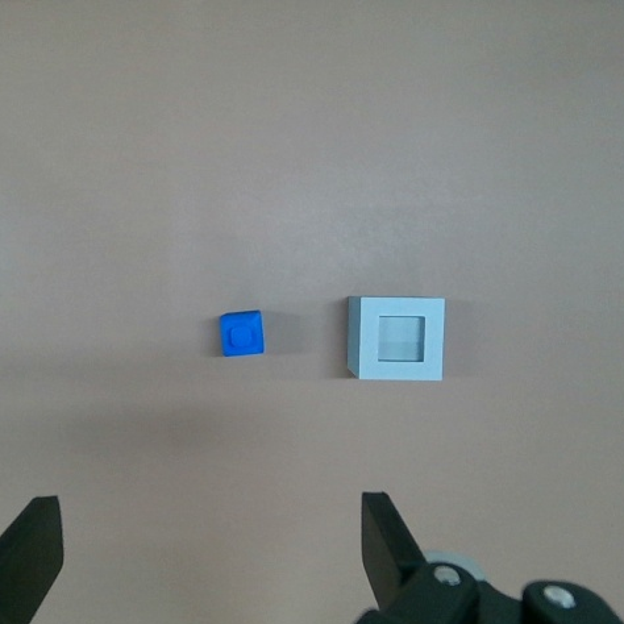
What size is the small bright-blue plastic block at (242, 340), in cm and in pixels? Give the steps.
Physical size ≈ 4.7 cm
Edge pixels: (240, 313), (244, 355)
Size in pixels = sqrt((244 - 240)^2 + (355 - 313)^2) = 42 px
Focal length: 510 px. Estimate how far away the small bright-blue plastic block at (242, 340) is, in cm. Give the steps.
Depth = focal length * physical size / size in pixels = 510 * 4.7 / 42 = 57.1 cm
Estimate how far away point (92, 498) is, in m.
0.656
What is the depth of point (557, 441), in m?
0.633
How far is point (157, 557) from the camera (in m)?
0.659
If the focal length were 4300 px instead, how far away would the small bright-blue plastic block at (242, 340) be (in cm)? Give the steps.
Depth = focal length * physical size / size in pixels = 4300 * 4.7 / 42 = 481.2 cm
